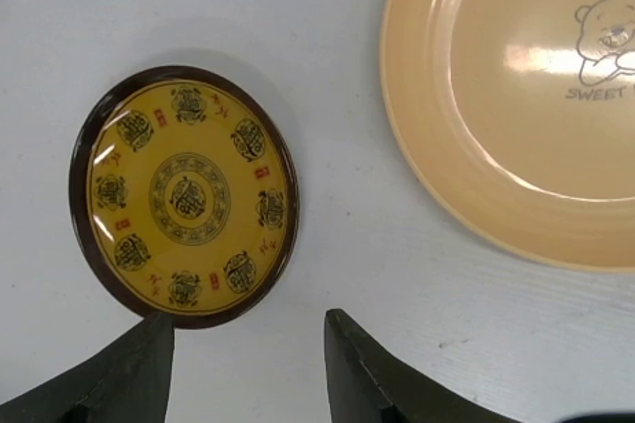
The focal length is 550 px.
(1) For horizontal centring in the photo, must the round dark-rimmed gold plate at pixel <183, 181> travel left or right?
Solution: Right
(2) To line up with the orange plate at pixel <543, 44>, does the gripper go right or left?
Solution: Right
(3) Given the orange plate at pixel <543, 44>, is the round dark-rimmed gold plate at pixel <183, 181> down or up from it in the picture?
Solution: Down
